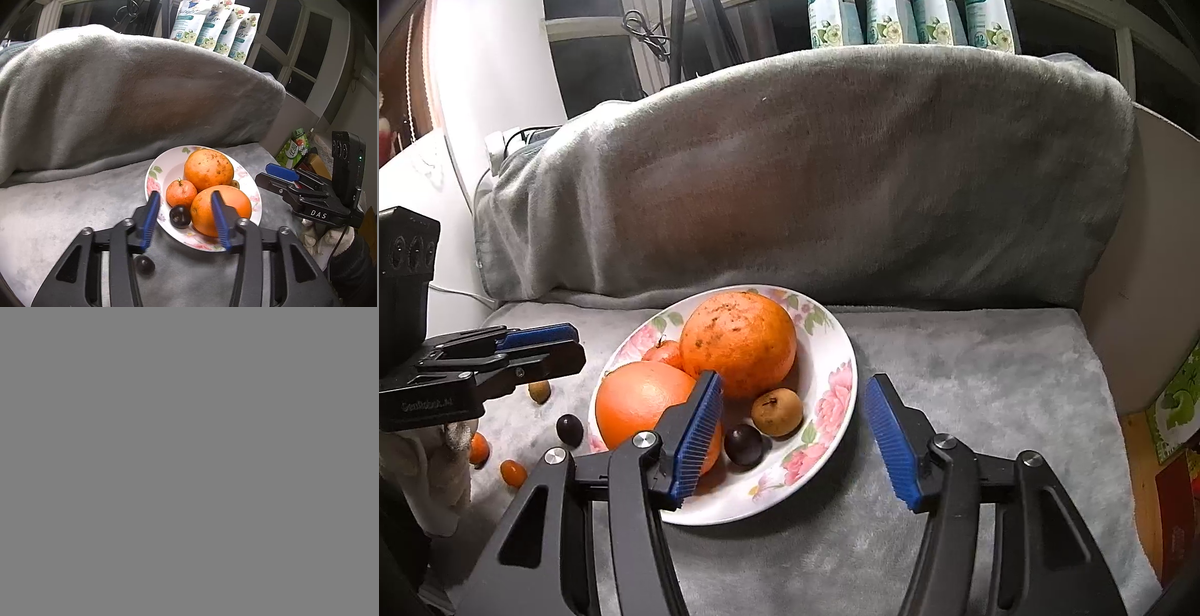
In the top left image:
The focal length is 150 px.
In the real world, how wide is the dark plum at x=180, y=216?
Around 2.4cm.
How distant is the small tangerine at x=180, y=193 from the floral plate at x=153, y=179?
Around 4.4cm.
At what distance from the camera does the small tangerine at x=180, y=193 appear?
Around 17.4cm.
